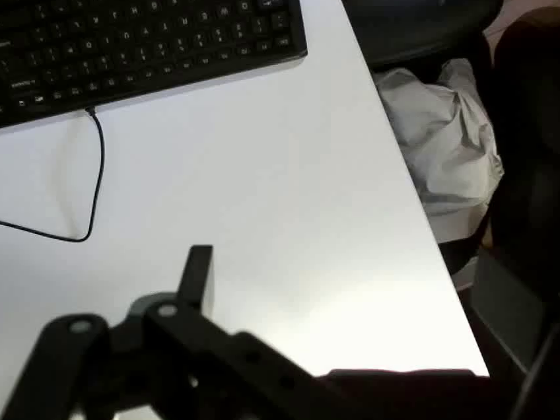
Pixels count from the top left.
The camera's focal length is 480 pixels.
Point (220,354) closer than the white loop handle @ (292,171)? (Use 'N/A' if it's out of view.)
N/A

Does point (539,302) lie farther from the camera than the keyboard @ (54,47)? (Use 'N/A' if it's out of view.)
no

